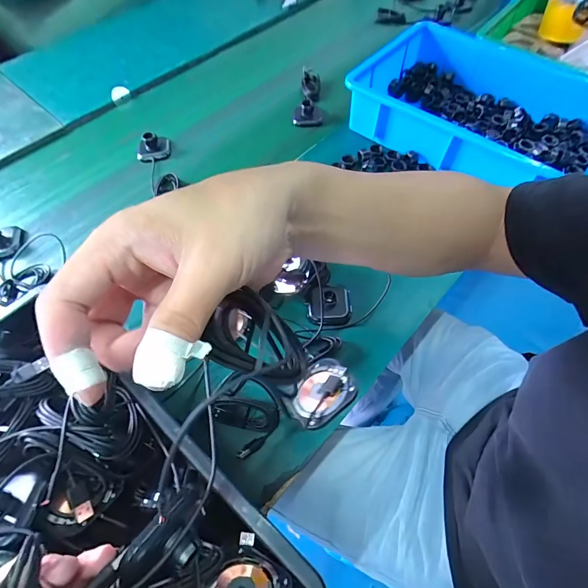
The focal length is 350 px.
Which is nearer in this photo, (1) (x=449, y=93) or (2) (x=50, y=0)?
(1) (x=449, y=93)

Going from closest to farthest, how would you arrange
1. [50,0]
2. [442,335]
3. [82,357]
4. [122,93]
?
[82,357], [442,335], [122,93], [50,0]

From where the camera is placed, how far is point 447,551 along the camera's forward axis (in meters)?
0.43

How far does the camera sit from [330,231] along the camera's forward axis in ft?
0.70

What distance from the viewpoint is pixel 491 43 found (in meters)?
0.68

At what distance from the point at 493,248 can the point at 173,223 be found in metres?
0.26

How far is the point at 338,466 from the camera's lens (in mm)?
514

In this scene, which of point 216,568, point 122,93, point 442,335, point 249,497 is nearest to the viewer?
point 216,568

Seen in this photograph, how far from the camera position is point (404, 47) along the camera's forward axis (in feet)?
2.18

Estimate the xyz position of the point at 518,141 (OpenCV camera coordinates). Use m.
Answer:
(0.387, -0.263, 0.605)

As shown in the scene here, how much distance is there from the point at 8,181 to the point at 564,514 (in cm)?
88.3

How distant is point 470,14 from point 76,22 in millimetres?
1476

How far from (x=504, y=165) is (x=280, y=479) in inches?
22.46

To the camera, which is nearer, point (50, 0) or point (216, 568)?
point (216, 568)

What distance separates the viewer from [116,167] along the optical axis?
0.64 metres

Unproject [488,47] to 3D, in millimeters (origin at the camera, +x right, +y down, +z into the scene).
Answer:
(375, -475, 676)

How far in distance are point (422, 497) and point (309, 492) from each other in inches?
5.91

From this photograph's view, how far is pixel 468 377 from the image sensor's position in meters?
0.54

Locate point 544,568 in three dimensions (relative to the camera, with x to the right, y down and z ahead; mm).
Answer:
(206, 226, 289)

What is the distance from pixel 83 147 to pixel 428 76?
2.250 feet

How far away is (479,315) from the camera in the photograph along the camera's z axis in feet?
2.06

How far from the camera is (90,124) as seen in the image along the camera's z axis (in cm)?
70.5

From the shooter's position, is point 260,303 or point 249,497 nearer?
point 260,303
